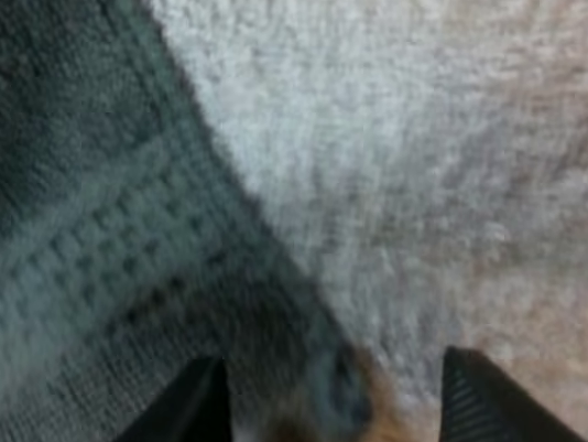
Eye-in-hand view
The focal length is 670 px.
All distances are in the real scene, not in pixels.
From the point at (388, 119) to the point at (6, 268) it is 8.3 cm.
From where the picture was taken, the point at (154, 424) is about 9.3 cm away.
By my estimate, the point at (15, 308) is 14.0 cm from the camera.
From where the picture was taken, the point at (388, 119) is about 12.2 cm away.
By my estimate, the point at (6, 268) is 13.9 cm from the camera.
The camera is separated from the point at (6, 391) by 14.3 cm.
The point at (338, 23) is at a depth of 12.1 cm.
